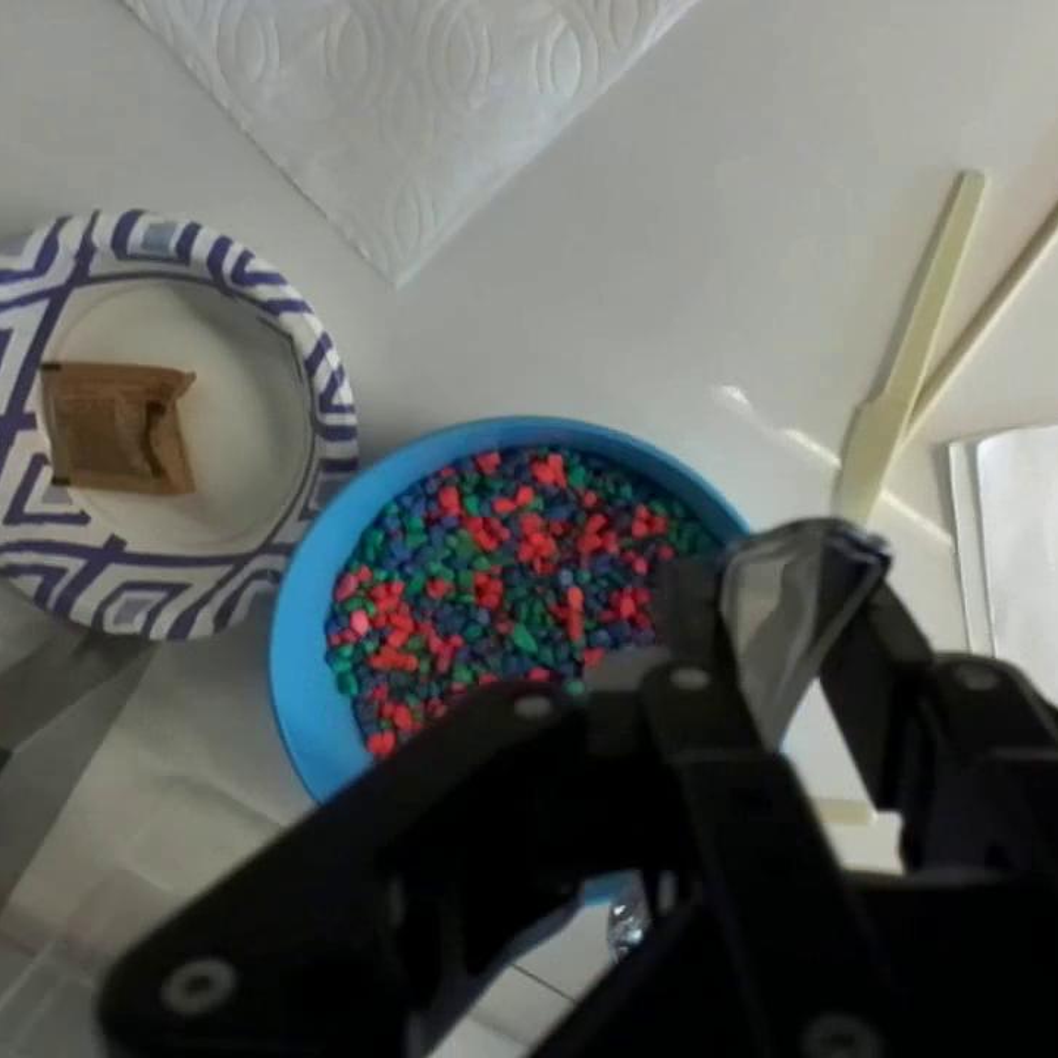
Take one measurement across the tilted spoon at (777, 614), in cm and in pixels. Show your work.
True size: about 1.8 cm
Edges: (722, 580), (831, 648)
Size in pixels = sqrt((831 - 722)^2 + (648 - 580)^2) = 128 px
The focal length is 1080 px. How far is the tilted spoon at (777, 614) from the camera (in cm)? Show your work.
Depth = focal length * true size / size in pixels = 1080 * 1.8 / 128 = 15.2 cm
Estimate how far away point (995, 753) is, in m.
0.106
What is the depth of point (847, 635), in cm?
15.6
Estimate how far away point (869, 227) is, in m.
0.380
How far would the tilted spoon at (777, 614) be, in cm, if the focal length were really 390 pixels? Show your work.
Depth = focal length * true size / size in pixels = 390 * 1.8 / 128 = 5.5 cm
